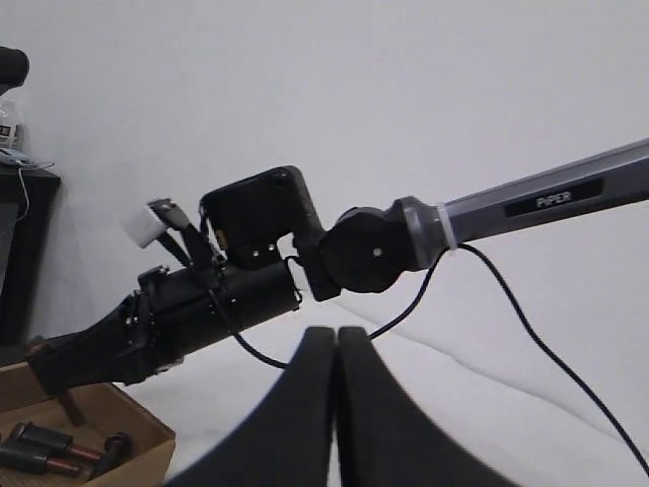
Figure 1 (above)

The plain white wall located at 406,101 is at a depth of 31 inches.
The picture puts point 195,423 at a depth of 19 inches.
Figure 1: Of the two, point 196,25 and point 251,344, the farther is point 196,25.
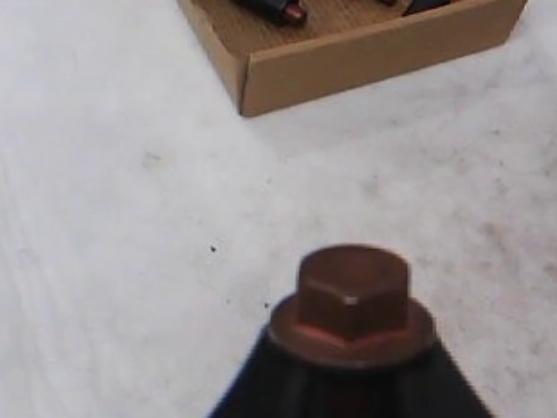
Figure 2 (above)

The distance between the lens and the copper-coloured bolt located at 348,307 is 4 inches.
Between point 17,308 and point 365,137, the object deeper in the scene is point 365,137.
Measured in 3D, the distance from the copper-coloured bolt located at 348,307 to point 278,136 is 12 inches.
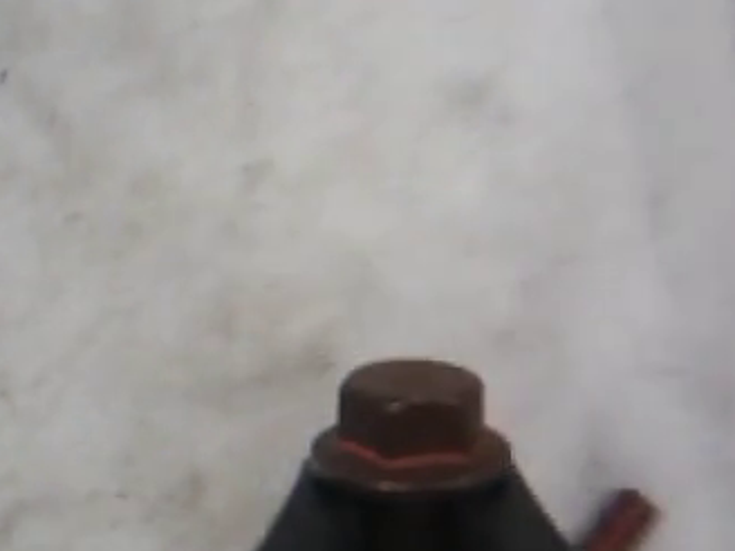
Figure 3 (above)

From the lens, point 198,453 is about 8 inches away.
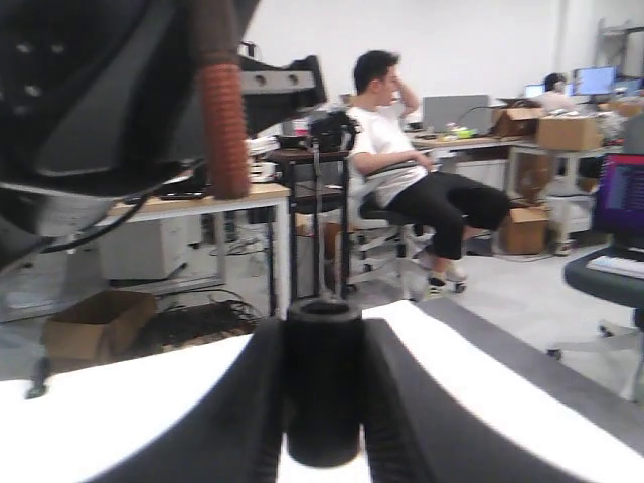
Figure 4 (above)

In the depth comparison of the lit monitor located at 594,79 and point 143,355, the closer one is point 143,355.
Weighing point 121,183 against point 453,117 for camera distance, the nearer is point 121,183.
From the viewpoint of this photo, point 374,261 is 117 inches away.
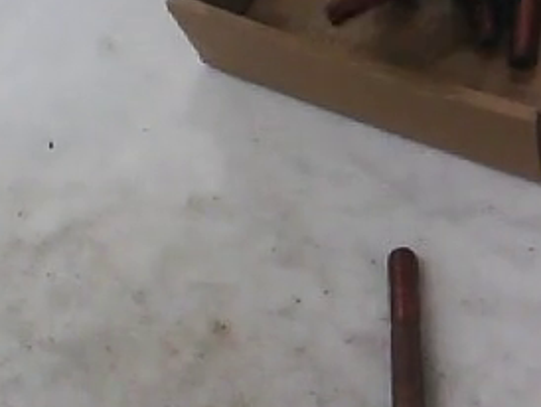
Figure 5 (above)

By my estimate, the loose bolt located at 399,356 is 12 inches from the camera.
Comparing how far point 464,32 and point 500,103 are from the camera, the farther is point 464,32.
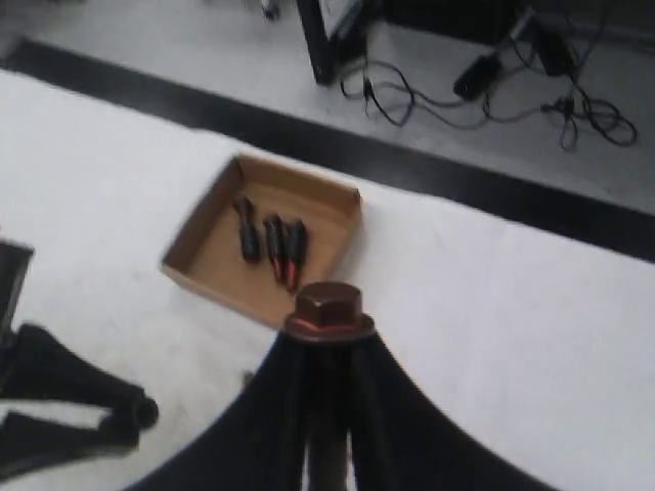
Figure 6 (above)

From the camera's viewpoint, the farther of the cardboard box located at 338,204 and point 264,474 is the cardboard box located at 338,204.
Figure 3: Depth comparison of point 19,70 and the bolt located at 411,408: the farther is point 19,70.
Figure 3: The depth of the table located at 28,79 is 7 inches.
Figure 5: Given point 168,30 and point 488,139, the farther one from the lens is point 168,30.
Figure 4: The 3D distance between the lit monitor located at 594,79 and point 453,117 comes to 111 inches.
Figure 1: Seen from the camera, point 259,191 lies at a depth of 14 inches.
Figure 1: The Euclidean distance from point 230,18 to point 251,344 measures 25 inches.
